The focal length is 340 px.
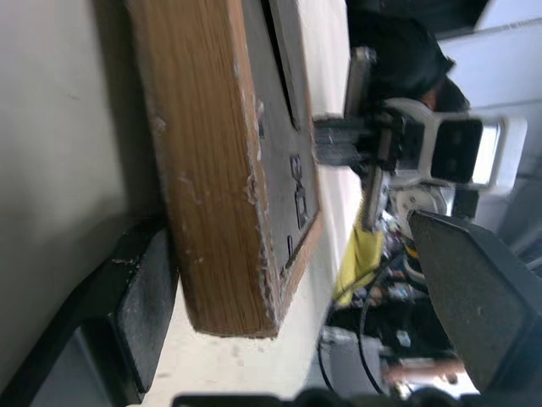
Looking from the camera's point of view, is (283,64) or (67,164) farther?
(283,64)

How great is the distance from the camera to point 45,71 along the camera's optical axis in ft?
0.217

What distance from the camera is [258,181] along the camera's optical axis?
7.6cm

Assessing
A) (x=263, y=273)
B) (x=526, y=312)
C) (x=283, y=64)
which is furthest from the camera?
(x=283, y=64)

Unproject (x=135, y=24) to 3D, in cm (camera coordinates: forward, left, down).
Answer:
(7.1, 2.9, -3.9)

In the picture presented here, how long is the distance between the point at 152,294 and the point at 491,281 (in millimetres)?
69

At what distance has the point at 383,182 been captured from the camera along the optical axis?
0.734 feet

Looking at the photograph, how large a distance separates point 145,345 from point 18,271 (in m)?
0.027

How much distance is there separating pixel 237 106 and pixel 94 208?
39 millimetres

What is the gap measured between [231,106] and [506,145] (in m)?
0.180

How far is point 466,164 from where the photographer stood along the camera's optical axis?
190mm

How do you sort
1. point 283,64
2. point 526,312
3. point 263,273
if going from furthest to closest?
point 283,64 > point 263,273 > point 526,312

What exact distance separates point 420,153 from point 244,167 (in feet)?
0.582

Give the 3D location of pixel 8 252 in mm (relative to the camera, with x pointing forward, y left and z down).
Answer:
(59, 47, 9)

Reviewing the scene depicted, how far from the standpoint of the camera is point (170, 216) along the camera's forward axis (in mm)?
78

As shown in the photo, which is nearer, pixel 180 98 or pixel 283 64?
pixel 180 98

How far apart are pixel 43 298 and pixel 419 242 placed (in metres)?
0.094

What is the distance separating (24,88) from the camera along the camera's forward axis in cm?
6.3

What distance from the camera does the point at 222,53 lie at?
0.221 ft

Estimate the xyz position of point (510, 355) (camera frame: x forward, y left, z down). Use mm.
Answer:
(61, -44, 28)

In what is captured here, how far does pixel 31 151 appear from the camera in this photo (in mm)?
63

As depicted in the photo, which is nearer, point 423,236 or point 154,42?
point 154,42

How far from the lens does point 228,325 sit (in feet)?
0.283
